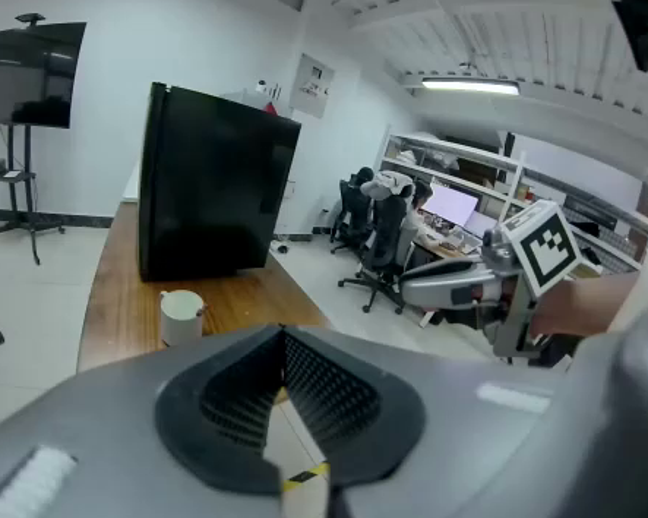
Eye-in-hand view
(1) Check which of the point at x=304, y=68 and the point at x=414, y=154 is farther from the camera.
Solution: point at x=414, y=154
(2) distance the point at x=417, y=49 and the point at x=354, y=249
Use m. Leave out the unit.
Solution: 2.9
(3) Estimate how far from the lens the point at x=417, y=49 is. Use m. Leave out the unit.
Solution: 2.1
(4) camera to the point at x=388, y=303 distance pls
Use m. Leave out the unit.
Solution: 2.3
